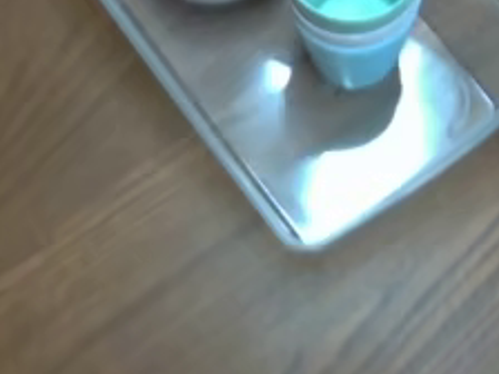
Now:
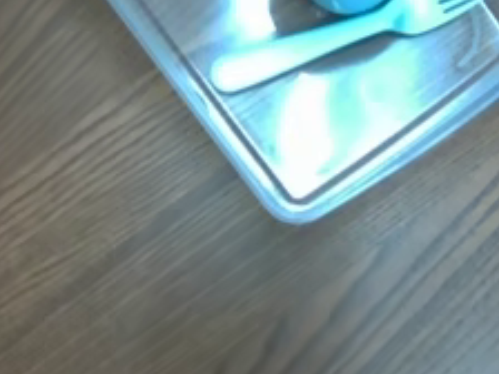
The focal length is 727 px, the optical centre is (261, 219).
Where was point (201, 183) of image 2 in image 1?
[226, 234]
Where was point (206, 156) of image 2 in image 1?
[231, 210]
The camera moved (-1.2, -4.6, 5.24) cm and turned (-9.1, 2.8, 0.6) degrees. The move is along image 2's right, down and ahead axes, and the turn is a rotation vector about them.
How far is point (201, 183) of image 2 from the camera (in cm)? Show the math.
Match in image 1: (226, 234)
Lens distortion: small
Corrected for the turn = (226, 234) rotated by (9.1, -2.8, -0.6) degrees = (189, 118)
Parallax in y = 118 - 183 = -65 px
Pixels from centre = 118 - 219 = -101 px
Depth = (focal length * move down - pixels from centre * move ahead) / parallax = (727 * (-4.6) - (-101) * 5.24) / (-65) = (-3344.2 - (-529.24)) / (-65) = -2814.96 / (-65) = 43.3 cm
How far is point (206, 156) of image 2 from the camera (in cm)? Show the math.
Match in image 1: (231, 210)
Lens distortion: small
Corrected for the turn = (231, 210) rotated by (9.1, -2.8, -0.6) degrees = (194, 94)
Parallax in y = 94 - 156 = -62 px
Pixels from centre = 94 - 219 = -125 px
Depth = (focal length * move down - pixels from centre * move ahead) / parallax = (727 * (-4.6) - (-125) * 5.24) / (-62) = (-3344.2 - (-655)) / (-62) = -2689.2 / (-62) = 43.4 cm
